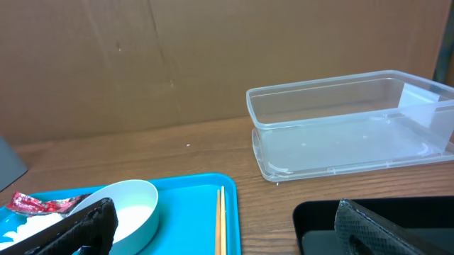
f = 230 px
* **gripper advance to level with the bowl @ [133, 193]:** 20.8 centimetres
* **the red wrapper @ [25, 205] range from camera:** 36.8 centimetres
* **finger-to-black tray @ [423, 214] gap:** 28.1 centimetres
